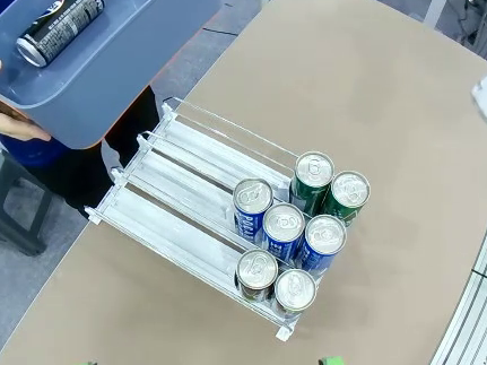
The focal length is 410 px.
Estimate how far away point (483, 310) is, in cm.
68.9
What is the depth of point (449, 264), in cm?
59.5
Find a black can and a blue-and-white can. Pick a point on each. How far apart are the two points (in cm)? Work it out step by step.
Black can: pixel (80, 6), depth: about 44.1 cm
Blue-and-white can: pixel (324, 237), depth: about 48.2 cm
Offset in the image plane: about 42.4 cm
Depth offset = 48.2 - 44.1 = 4.1 cm
Distance = sqrt(offset in the image plane^2 + depth offset^2) = sqrt(42.4^2 + 4.1^2) = 42.6 cm
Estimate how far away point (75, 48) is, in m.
0.471
